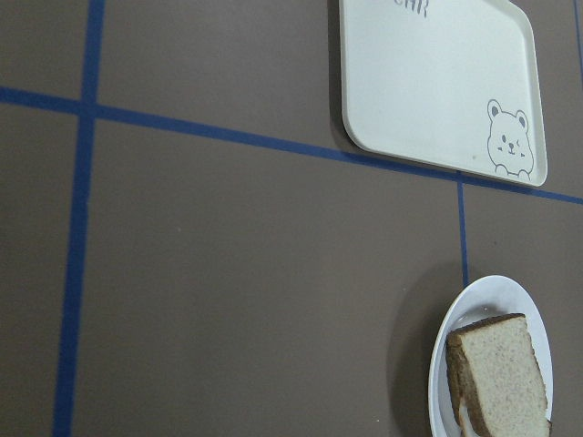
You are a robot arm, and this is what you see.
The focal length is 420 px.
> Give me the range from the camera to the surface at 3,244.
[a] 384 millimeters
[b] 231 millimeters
[b]
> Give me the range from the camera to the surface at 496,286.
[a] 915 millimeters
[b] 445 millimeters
[b]
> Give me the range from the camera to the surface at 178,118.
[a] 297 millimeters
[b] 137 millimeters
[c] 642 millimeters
[a]
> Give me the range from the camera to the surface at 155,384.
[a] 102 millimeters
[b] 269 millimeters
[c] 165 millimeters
[b]
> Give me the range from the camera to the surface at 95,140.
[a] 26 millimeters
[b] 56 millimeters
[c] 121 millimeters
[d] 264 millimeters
[d]
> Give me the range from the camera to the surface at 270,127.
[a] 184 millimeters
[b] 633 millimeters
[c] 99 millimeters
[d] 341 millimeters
[d]
